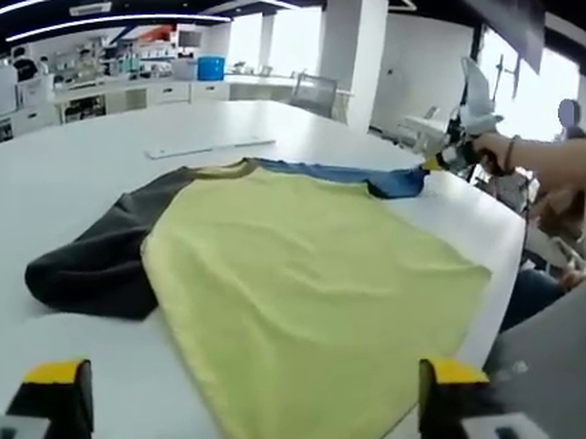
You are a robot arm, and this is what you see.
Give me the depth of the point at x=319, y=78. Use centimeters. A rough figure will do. Roughly 285 centimeters
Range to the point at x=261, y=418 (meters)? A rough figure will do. Roughly 0.15 meters
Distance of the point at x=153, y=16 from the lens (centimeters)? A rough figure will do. Roughly 440 centimeters
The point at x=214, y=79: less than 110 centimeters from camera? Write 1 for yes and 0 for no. 0
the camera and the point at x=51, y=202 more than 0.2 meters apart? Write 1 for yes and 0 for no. 1
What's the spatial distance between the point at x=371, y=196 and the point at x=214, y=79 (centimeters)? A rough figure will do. Roughly 252 centimeters
